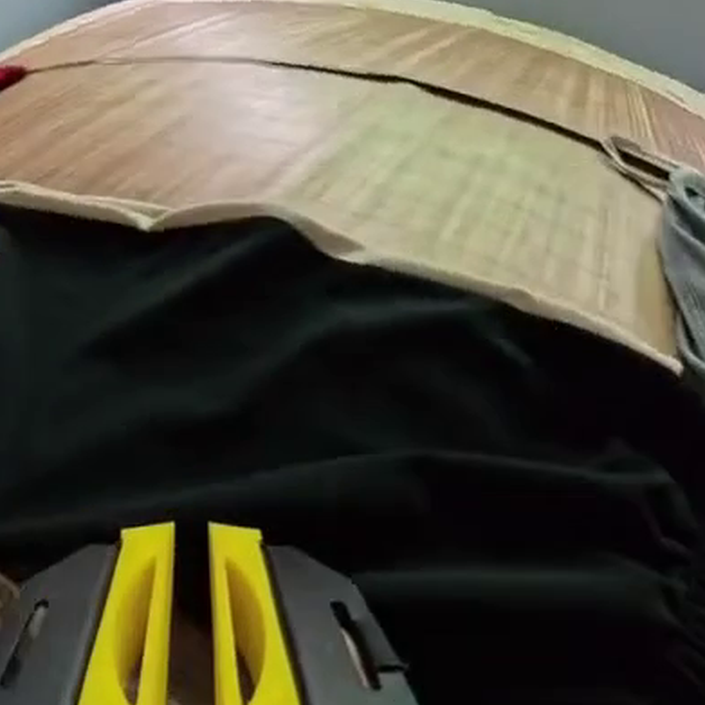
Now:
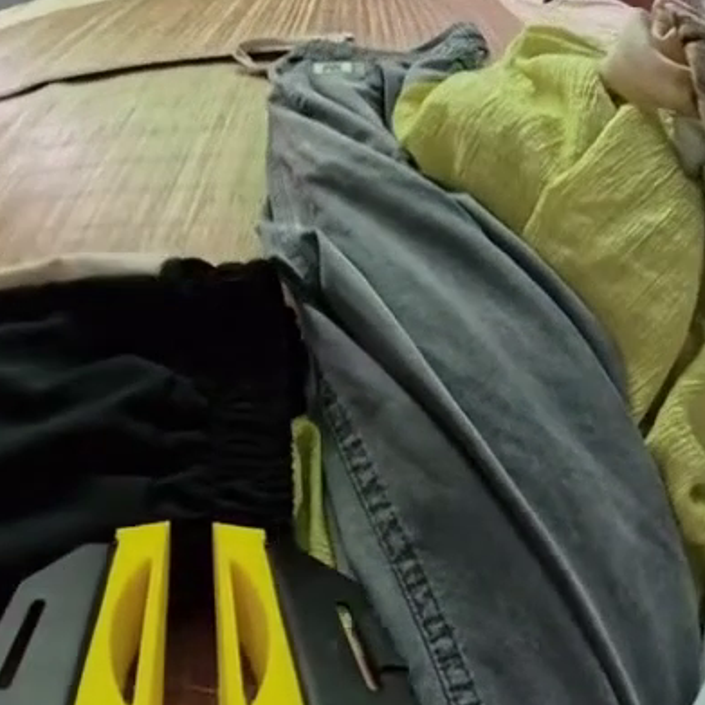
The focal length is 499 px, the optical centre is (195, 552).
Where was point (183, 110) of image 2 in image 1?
[570, 180]
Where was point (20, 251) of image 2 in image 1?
[429, 251]
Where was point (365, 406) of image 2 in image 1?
out of view
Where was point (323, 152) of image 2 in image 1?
out of view
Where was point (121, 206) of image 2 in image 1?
[537, 258]
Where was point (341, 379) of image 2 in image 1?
out of view
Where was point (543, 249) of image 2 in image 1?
out of view
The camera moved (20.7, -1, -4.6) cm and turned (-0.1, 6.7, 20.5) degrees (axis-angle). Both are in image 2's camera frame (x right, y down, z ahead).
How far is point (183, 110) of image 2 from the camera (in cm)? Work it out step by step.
Same point in image 1: (570, 180)
Lens distortion: too large to triangulate
Estimated depth ≈ 43.3 cm
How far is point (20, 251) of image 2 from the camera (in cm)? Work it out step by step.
Same point in image 1: (429, 251)
Lens distortion: too large to triangulate
Estimated depth ≈ 38.7 cm
